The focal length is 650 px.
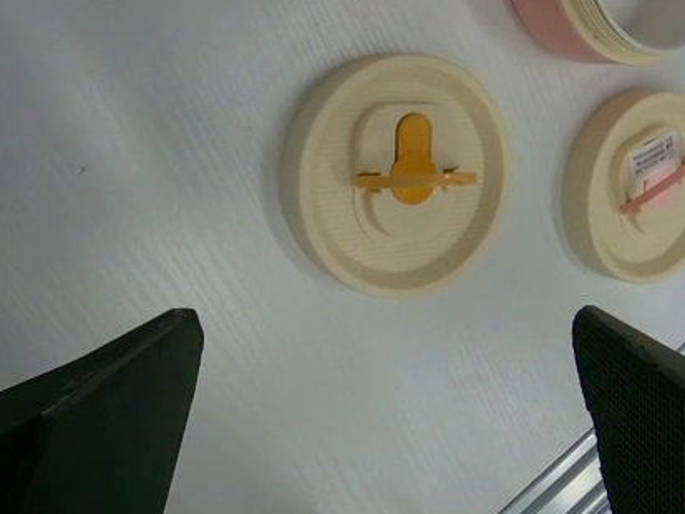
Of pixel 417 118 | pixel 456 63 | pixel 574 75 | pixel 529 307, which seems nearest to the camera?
pixel 417 118

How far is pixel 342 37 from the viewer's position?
28.8 centimetres

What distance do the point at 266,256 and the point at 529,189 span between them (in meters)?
0.15

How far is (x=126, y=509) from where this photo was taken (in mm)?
113

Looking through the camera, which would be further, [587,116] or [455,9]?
[587,116]

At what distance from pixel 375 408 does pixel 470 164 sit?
13.5 cm

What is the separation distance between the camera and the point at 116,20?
0.25 meters

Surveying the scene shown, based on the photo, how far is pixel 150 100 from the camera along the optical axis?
0.26 m

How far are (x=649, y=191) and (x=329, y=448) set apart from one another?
0.22 meters

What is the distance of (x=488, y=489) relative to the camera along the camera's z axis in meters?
0.39

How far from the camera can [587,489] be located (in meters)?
0.43

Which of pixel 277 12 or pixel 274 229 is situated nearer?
pixel 277 12

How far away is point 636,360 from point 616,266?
0.935 feet

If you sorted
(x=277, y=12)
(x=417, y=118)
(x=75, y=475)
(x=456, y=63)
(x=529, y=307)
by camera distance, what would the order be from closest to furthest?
1. (x=75, y=475)
2. (x=277, y=12)
3. (x=417, y=118)
4. (x=456, y=63)
5. (x=529, y=307)

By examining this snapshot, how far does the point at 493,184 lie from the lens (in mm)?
324

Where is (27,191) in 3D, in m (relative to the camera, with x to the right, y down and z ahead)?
(-0.119, -0.025, 0.251)

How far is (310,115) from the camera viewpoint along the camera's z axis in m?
0.28

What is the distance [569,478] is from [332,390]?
19.7 centimetres

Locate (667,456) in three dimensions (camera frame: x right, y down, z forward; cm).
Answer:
(5.0, 3.1, 9.7)

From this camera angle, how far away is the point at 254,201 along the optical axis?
0.948 ft

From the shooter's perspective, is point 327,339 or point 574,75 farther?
point 574,75

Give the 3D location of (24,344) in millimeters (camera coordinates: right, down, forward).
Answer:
(-126, 34, 263)

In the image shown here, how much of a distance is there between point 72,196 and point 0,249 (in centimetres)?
3.2
